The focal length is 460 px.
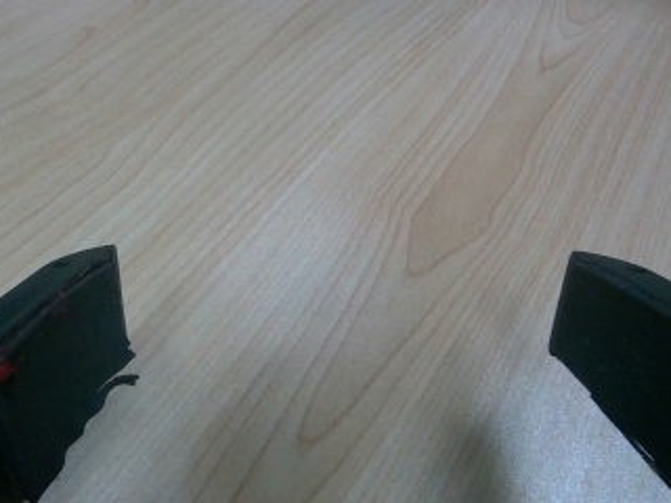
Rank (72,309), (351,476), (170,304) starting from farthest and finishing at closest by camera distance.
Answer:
1. (170,304)
2. (351,476)
3. (72,309)

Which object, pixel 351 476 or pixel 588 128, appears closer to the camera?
pixel 351 476

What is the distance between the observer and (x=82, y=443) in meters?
0.110

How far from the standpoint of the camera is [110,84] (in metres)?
0.208

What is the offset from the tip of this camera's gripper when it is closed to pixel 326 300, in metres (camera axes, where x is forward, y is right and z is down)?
(0.022, -0.003, 0.007)

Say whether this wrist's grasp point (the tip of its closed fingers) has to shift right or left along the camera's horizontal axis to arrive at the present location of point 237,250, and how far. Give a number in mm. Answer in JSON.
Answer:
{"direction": "left", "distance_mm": 32}

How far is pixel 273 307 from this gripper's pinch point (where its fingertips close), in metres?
0.029

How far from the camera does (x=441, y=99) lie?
7.70 inches

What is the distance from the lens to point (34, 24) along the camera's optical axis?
249 millimetres

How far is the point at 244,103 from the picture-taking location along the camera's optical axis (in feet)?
0.647

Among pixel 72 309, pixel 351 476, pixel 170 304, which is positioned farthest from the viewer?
pixel 170 304

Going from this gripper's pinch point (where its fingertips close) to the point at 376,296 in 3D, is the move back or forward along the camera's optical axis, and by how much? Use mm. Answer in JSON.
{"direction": "forward", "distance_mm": 23}

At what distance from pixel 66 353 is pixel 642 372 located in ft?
0.294

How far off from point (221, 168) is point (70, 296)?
0.366 feet

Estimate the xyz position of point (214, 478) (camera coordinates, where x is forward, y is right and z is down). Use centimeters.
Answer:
(10.6, -2.9, 5.4)

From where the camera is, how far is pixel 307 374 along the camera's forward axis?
0.401 ft

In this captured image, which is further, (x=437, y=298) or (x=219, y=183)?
(x=219, y=183)

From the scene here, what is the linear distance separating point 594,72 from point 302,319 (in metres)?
0.172

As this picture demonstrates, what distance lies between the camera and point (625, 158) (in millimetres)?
173

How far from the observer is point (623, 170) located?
0.169m

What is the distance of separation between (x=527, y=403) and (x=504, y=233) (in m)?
0.055

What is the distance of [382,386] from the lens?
0.395 ft

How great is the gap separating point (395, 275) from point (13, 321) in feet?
0.341

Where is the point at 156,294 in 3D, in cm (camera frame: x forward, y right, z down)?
(13.7, -5.6, 1.3)

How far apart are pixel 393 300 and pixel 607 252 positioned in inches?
2.70

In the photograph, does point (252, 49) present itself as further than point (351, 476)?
Yes

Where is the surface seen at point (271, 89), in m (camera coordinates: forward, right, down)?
(0.203, -0.029, -0.073)
